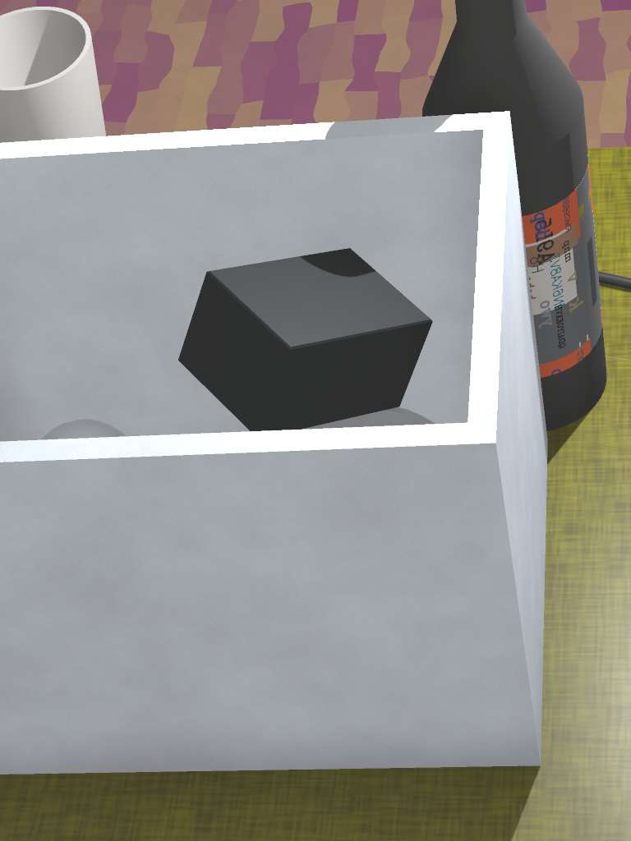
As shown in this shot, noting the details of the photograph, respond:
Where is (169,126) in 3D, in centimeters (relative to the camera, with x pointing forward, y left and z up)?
(278.4, 17.2, 34.8)

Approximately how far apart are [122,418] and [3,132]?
0.214 meters

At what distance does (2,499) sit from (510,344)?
225mm

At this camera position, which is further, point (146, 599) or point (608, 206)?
point (608, 206)

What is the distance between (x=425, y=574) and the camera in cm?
98.0

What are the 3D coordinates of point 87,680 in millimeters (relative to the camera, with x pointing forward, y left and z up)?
(1056, 102, -117)

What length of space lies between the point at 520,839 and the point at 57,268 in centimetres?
34.7

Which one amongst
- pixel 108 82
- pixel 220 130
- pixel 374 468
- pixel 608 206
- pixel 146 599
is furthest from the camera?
pixel 108 82

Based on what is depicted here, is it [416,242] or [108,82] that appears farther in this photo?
[108,82]

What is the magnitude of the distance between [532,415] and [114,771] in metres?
0.259

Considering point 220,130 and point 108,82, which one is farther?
point 108,82

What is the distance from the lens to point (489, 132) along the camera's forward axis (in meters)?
1.044

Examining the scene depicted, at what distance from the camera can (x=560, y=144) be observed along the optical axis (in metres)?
1.087

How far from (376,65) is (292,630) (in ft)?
6.108

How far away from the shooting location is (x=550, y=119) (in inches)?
42.52

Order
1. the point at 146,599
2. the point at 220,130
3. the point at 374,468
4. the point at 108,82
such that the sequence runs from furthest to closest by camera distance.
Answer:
the point at 108,82
the point at 220,130
the point at 146,599
the point at 374,468

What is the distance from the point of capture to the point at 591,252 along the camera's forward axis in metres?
1.156

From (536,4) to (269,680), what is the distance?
6.292 feet

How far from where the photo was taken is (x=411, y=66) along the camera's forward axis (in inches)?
109.91

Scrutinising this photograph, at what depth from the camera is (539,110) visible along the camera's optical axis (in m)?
1.076

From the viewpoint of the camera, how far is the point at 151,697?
1.061m

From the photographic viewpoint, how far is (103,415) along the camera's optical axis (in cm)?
120.7

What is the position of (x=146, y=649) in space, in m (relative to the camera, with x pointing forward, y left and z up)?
(1.035, 0.074, -0.101)
